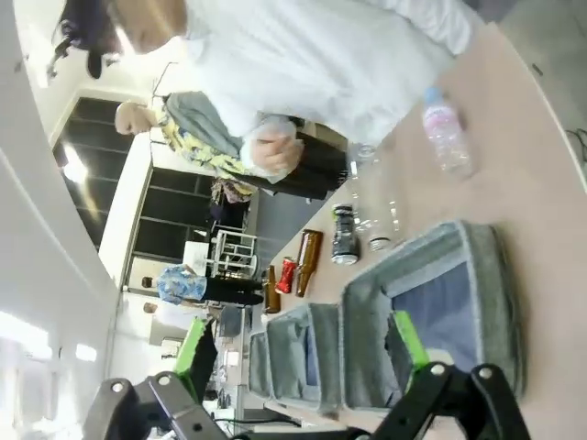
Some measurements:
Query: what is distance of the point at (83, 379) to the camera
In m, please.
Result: 3.387
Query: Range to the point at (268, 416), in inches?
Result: 97.1
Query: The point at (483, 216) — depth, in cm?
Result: 38.9
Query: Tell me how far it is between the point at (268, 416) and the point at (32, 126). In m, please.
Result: 3.202
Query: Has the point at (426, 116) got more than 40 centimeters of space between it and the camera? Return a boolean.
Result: true
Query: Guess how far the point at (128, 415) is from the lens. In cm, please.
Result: 8.1
